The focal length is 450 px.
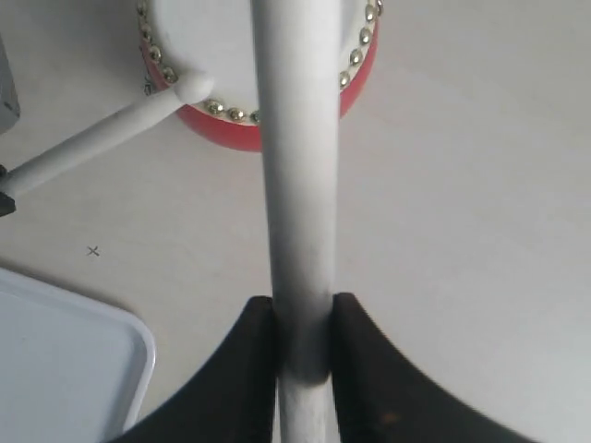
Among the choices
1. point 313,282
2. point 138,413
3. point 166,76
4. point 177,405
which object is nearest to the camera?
point 177,405

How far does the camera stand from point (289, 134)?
85mm

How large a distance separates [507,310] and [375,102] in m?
0.18

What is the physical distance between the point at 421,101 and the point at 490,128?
54mm

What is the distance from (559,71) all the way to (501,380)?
228 mm

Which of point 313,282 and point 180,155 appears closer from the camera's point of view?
point 313,282

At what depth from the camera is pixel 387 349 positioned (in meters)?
0.09

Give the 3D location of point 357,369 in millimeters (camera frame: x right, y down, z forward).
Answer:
(11, 29, 81)

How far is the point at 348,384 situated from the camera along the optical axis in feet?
0.28

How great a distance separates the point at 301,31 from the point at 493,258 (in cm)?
30.0

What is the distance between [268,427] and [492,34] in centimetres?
32.9

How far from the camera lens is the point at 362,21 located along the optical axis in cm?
23.3

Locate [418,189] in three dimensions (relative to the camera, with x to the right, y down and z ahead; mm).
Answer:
(91, -10, 331)

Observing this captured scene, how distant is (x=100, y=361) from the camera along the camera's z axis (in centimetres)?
32.4

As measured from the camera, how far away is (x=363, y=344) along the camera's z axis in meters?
0.09

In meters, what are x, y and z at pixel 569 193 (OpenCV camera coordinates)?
(0.200, -0.008, 0.334)

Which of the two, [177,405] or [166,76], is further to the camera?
[166,76]

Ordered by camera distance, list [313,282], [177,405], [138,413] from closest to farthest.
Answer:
1. [177,405]
2. [313,282]
3. [138,413]

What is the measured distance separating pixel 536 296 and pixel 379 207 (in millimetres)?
131

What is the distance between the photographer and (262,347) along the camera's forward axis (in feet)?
0.30

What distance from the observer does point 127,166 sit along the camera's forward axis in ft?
1.08

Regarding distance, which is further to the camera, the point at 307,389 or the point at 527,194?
the point at 527,194

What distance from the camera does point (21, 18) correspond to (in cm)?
32.7
